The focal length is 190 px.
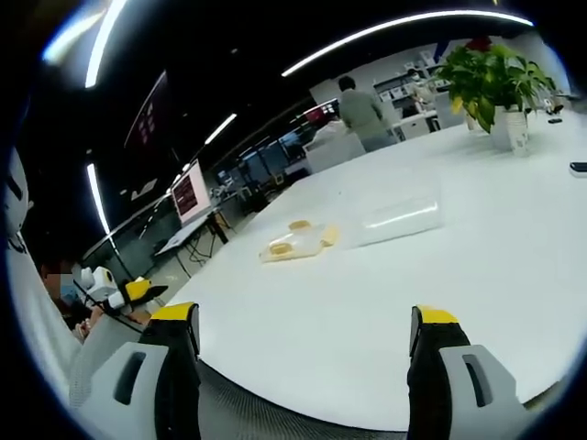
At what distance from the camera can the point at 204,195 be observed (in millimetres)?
787

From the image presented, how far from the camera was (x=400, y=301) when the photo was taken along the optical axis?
18.6 cm

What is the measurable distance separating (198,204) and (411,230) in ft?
2.830

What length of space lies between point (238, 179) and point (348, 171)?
5.253 meters

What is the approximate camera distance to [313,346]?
189 millimetres

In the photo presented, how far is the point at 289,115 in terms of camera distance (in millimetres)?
5177

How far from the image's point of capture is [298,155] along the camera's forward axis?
5.539m

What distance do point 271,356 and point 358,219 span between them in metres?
0.318

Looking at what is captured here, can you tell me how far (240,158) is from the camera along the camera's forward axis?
5.427 meters

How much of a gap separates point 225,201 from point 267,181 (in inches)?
55.58

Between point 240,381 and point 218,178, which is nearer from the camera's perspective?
point 240,381

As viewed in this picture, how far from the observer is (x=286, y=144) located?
543.9 centimetres

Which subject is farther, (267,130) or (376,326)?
(267,130)

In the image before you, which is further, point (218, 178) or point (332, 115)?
point (218, 178)

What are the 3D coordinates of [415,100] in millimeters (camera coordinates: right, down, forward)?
(2862, -3087, 3506)

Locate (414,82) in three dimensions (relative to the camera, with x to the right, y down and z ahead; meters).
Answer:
(2.771, -3.462, 3.179)

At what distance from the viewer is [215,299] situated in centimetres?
40.4
